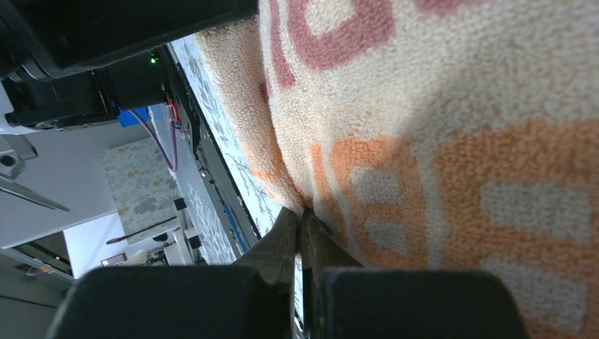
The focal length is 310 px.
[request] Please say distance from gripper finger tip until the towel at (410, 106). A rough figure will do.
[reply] 9 centimetres
